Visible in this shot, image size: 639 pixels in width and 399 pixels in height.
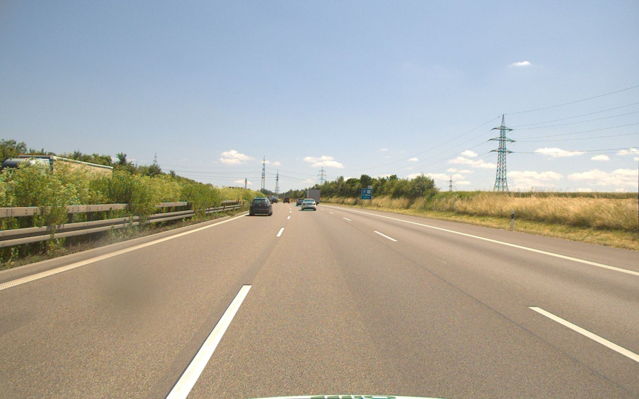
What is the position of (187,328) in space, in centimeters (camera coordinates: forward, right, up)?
(623, -159, -147)

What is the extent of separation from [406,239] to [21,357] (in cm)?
1620

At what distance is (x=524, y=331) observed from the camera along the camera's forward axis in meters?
6.26

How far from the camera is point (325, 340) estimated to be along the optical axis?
5.77 m

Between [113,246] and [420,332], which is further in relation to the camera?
[113,246]

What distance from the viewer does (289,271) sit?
11.0m

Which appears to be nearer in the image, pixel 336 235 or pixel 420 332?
pixel 420 332

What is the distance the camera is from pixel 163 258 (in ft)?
42.9

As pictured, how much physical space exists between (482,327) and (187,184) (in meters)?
29.1

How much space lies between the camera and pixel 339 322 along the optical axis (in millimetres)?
6634

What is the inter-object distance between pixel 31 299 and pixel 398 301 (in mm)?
5321

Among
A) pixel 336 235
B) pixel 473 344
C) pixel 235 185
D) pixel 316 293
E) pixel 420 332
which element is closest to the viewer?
pixel 473 344

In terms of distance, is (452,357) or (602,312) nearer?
(452,357)

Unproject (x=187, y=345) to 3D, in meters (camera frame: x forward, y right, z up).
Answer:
(5.49, -1.41, -1.45)

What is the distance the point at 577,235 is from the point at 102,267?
63.0 ft

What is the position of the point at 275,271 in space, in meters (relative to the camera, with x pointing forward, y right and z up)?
(10.96, -1.01, -1.47)

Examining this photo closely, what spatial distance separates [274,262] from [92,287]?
4.53 m

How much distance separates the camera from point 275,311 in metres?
7.18

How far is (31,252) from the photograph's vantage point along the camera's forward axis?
11.8 m

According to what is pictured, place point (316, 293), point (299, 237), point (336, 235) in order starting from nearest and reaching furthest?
point (316, 293), point (299, 237), point (336, 235)

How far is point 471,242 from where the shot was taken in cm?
1914

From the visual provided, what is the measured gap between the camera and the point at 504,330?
6247 millimetres

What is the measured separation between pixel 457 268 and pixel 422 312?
4.99 m
